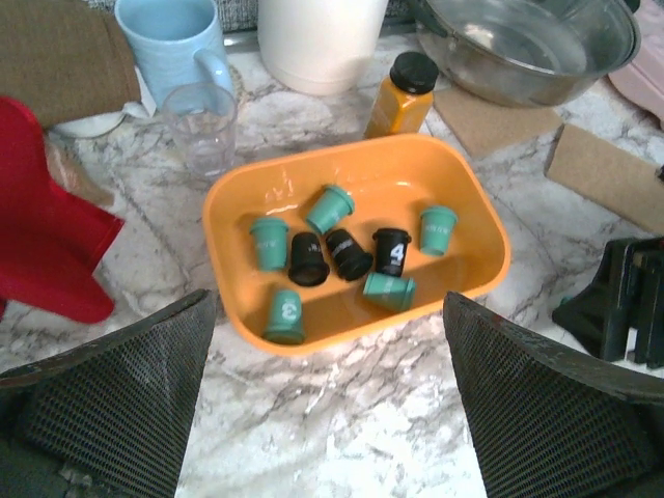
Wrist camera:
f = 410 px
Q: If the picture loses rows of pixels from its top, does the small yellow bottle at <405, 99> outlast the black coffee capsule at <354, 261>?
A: no
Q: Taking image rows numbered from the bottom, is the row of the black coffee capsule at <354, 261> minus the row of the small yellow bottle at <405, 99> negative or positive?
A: negative
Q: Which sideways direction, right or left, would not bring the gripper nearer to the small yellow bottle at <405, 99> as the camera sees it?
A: left
